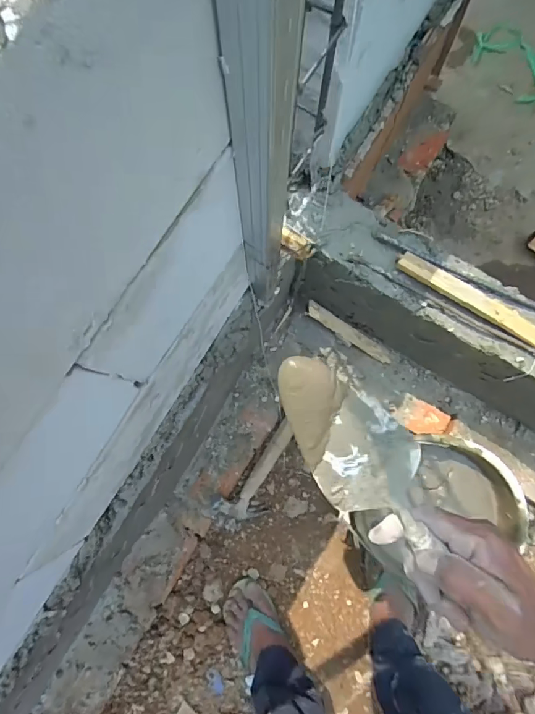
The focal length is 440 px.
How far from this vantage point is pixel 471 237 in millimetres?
1296

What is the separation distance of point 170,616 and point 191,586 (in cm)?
7.8

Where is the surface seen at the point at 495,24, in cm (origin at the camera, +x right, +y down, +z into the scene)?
(68.1, -99.5, 130.2)

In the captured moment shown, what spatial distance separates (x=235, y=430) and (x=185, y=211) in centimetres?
74.4

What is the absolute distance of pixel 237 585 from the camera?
1.033 m

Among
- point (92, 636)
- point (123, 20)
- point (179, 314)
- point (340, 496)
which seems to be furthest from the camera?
point (92, 636)

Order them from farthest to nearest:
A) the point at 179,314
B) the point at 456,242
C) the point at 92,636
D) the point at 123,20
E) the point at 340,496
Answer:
the point at 456,242 > the point at 92,636 > the point at 179,314 > the point at 340,496 > the point at 123,20

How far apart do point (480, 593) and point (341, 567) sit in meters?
0.796

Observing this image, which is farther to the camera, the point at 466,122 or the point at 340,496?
the point at 466,122

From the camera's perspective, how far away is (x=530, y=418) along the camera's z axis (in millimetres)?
1056

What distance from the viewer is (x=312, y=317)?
103.6cm

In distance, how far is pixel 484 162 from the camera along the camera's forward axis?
4.393 ft

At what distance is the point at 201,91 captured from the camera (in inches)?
10.65

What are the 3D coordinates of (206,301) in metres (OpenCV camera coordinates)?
(-0.080, -0.072, 0.569)

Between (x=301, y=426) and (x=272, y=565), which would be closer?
(x=301, y=426)

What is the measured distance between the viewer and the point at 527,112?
1353 mm

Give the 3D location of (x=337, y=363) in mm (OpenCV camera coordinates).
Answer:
(166, 13, 1072)

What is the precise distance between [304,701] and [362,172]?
1.132 m

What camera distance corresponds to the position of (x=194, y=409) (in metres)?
0.785

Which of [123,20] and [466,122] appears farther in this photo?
[466,122]

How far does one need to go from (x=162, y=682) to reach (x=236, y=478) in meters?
0.476

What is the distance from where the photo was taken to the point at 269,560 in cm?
106.1

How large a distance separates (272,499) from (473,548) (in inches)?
29.90
